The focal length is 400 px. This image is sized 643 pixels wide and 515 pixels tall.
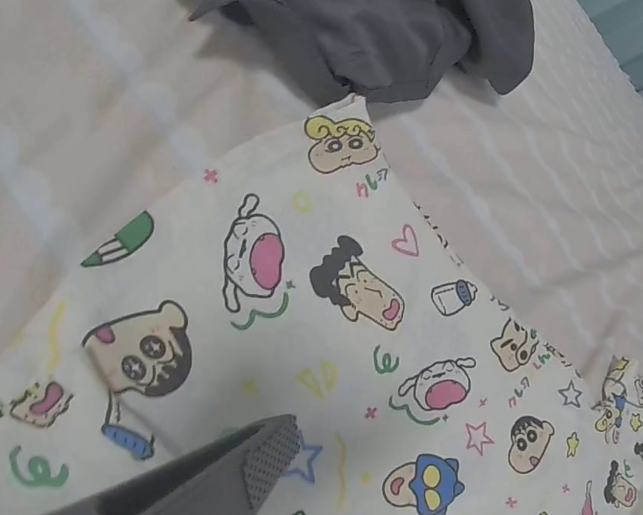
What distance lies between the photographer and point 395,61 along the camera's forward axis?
23.8cm

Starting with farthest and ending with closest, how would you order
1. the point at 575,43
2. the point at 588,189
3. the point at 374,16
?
the point at 575,43, the point at 588,189, the point at 374,16

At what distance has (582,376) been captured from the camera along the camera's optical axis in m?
0.314

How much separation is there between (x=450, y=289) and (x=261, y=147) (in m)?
0.154

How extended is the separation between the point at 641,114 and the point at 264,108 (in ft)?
3.306

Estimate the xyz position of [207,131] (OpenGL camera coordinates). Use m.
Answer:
(-0.065, 0.066, -0.221)

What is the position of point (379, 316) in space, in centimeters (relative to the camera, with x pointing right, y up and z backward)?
(3.3, -3.5, -23.7)

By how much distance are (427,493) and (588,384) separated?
0.213m

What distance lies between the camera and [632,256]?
435mm

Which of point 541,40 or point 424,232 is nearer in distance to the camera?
point 424,232

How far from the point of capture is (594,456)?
0.280 metres

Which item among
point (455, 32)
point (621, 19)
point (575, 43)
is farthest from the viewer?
point (621, 19)

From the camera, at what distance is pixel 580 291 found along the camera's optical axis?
1.149 ft

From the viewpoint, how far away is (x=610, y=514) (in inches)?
10.98

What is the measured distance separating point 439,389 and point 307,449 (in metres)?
0.095

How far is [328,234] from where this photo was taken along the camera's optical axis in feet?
0.793

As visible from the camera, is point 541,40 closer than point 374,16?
No

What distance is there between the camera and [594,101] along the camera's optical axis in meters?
0.582

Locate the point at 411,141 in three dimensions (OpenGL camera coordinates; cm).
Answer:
(6.6, 9.0, -29.7)

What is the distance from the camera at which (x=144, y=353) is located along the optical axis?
17.9cm

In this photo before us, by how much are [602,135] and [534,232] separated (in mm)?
388

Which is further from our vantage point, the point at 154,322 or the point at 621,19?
the point at 621,19

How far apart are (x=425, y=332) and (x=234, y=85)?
191 mm
